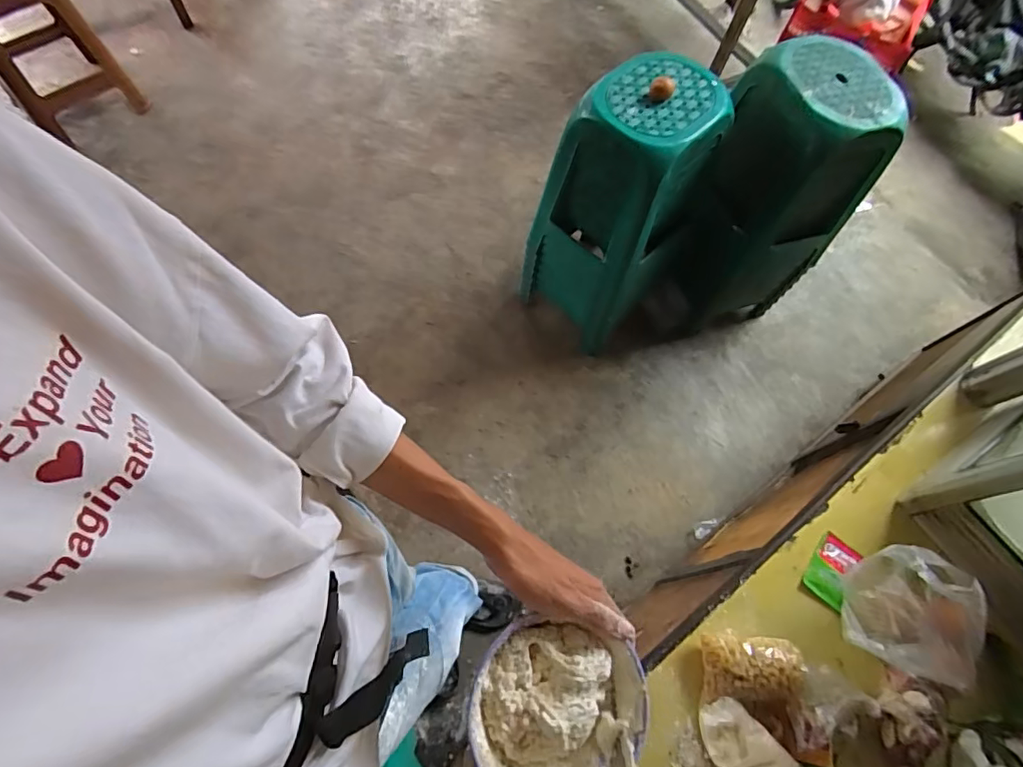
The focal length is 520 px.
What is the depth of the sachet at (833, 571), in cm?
74.3
